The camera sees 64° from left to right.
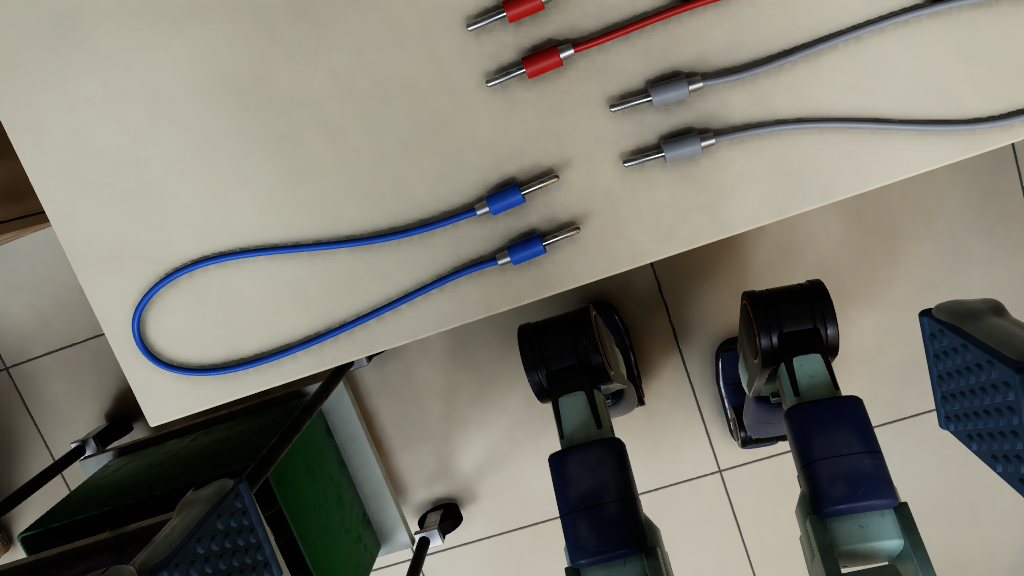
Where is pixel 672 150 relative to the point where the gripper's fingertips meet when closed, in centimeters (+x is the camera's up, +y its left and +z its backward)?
(13.0, -10.0, -40.9)

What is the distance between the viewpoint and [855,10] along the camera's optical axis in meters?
0.559

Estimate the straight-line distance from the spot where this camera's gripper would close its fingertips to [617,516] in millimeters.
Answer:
700

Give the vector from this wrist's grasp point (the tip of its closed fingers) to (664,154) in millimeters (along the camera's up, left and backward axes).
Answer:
(128, -95, -415)

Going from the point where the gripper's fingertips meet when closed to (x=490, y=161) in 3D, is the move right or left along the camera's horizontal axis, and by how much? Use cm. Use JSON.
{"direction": "left", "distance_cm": 2.9}

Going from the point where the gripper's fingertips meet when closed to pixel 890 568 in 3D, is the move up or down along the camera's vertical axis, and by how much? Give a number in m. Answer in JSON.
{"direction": "down", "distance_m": 0.173}

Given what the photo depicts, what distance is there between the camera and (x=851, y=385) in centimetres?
140.8

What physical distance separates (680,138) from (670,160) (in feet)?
0.055

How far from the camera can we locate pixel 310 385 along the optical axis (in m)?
1.345

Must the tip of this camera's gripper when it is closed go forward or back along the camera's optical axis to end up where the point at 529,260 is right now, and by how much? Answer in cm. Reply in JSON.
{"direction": "forward", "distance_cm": 45.3}

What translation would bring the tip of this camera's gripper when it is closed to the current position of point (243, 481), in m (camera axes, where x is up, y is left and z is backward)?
(-0.007, 0.070, -0.005)

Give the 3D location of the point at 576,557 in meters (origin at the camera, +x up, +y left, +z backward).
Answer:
(-0.274, -0.066, -0.833)

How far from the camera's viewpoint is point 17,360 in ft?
4.983

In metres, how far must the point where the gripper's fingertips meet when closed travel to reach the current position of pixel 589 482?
0.709

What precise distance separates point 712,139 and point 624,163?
63mm

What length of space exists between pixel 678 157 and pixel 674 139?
0.043 ft

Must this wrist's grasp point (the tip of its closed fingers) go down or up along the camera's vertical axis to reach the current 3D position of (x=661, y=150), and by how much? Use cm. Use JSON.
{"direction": "up", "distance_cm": 13.1}

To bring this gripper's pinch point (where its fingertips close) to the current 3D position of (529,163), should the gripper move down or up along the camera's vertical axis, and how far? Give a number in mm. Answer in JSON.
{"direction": "up", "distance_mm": 125}

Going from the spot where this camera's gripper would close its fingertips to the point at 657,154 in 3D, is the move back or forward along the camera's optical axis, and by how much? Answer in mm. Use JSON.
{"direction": "forward", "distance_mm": 416}

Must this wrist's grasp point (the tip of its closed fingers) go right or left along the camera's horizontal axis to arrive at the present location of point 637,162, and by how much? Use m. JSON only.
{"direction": "right", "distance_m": 0.076}
